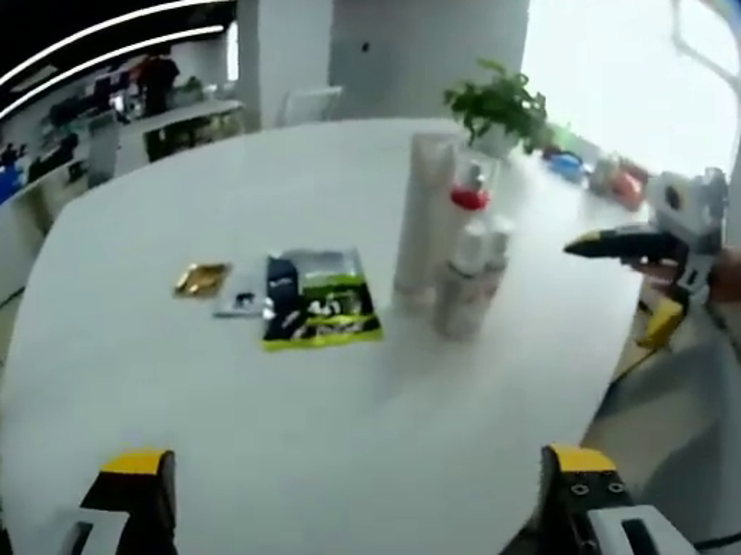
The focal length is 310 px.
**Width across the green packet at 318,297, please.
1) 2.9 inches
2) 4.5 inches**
2

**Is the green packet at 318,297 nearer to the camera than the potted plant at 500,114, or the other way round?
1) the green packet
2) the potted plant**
1

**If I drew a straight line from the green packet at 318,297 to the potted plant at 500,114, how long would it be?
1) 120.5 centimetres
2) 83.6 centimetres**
2

